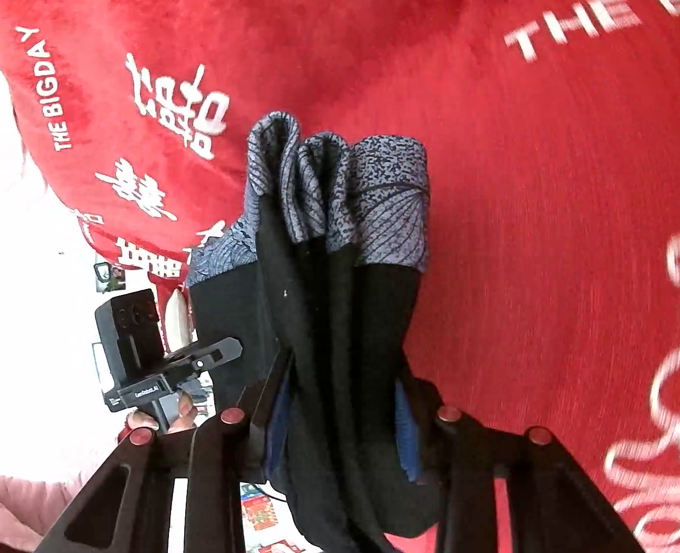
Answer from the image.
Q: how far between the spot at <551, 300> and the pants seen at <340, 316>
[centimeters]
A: 10.3cm
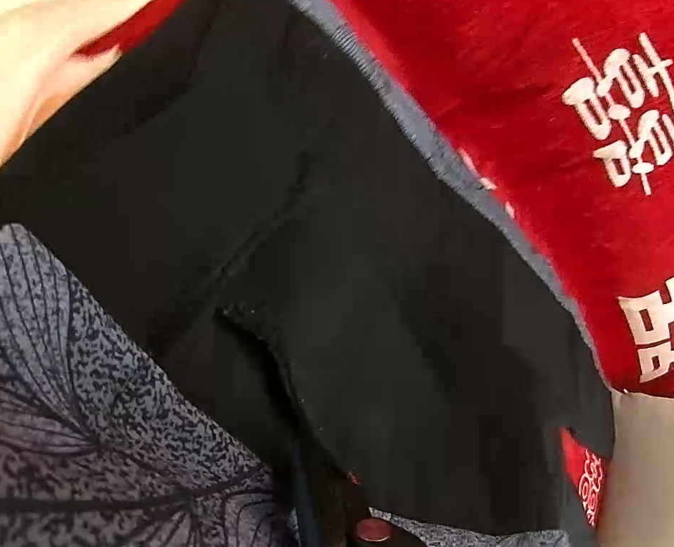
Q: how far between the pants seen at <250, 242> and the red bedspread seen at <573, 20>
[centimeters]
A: 31.8cm
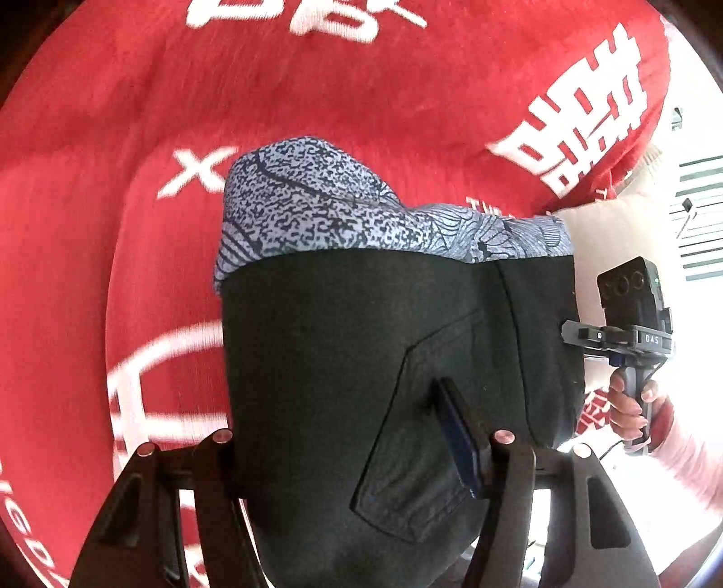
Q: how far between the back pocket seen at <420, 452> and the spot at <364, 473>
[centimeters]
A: 2.5cm
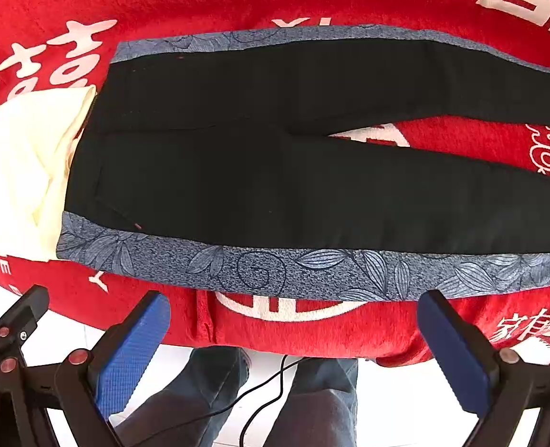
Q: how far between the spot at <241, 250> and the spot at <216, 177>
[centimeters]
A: 8.7cm
